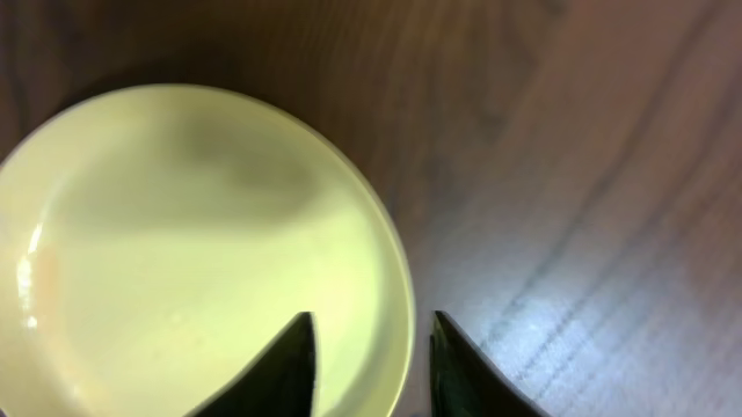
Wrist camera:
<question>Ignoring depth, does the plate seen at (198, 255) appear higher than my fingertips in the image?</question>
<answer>Yes.</answer>
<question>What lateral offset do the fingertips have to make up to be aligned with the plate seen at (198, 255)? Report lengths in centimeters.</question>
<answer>Left: 7 centimeters.</answer>
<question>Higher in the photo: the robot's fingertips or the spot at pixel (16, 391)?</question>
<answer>The robot's fingertips.</answer>
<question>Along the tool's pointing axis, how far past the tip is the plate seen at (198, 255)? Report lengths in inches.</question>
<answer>3 inches.</answer>
